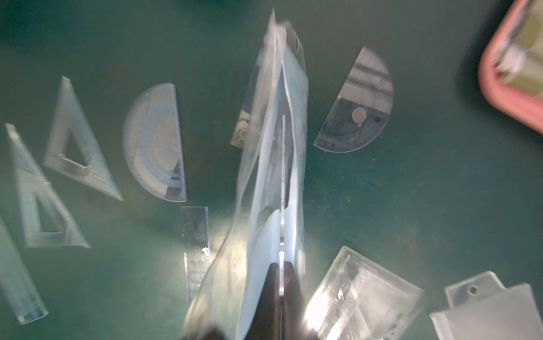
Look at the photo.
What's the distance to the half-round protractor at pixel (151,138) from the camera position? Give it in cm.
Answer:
Around 18.7 centimeters
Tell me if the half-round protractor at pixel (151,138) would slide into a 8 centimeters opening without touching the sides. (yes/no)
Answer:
Yes
